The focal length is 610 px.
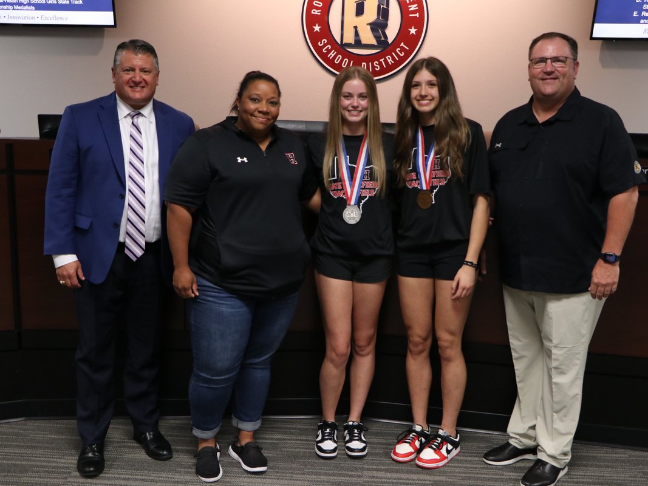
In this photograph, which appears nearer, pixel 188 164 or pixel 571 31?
pixel 188 164

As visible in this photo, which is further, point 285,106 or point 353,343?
point 285,106

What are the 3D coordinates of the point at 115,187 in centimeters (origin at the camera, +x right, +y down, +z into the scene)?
(-76, -20, 219)

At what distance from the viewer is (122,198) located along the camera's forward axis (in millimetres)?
2194

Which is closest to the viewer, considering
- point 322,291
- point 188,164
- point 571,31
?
point 188,164

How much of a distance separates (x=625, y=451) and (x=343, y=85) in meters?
1.95

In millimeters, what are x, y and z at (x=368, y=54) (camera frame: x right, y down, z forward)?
(296, -1259, 4053)

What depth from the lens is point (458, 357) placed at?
2.46 meters

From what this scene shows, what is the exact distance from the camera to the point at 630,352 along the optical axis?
8.44 ft

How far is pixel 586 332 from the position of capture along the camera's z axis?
7.47 feet

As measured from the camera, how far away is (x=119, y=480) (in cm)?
228

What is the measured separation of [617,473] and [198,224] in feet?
6.27

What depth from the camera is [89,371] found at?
232 centimetres

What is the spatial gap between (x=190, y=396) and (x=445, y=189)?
1233 mm

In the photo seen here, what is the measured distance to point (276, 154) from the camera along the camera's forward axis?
215 centimetres

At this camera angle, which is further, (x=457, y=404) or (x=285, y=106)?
(x=285, y=106)

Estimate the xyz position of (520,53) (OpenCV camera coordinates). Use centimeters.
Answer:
(132, -127, 407)

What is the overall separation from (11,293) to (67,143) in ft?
2.87

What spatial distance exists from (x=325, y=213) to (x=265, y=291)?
16.3 inches

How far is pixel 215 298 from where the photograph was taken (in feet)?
6.98

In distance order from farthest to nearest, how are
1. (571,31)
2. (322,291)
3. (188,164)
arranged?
(571,31) > (322,291) > (188,164)

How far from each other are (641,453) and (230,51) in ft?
11.0

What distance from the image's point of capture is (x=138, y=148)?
2.23 meters
